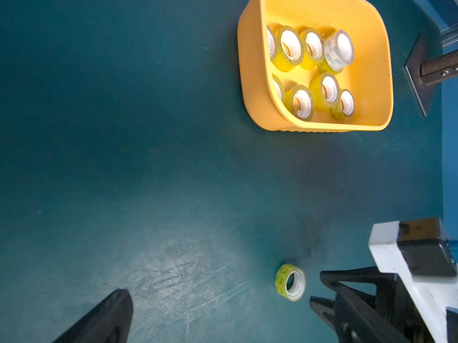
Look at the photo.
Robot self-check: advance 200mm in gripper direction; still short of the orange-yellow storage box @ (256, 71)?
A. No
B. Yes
A
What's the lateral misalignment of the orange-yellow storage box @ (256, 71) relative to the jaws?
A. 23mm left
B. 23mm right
B
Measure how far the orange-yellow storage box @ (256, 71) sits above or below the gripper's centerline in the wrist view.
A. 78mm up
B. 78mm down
A
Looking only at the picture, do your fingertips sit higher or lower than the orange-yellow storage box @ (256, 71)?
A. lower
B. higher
A
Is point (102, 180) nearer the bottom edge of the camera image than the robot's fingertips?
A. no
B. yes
A
